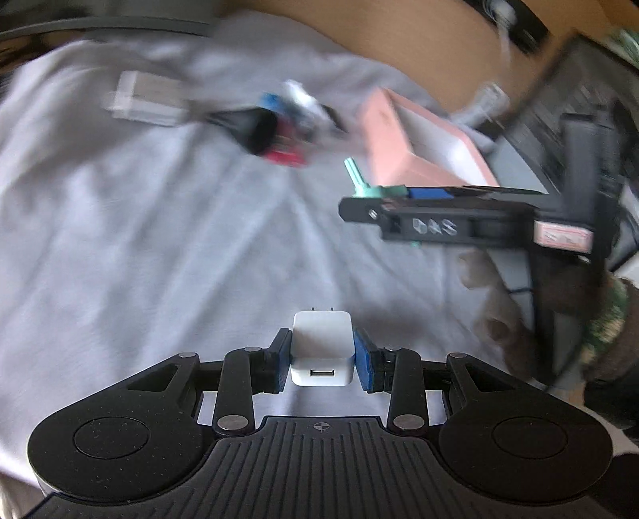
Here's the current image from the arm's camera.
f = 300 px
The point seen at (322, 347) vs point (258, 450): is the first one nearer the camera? No
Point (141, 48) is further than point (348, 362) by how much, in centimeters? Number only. 14.7
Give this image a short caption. Gripper holding a white charger
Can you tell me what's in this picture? I see my black gripper holding a small white block over a grey cloth, with a pink box, assorted small items and another black gripper device held in a gloved hand beyond it.
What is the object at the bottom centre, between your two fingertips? It's a white USB power adapter.
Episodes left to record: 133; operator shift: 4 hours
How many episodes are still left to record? 133 episodes
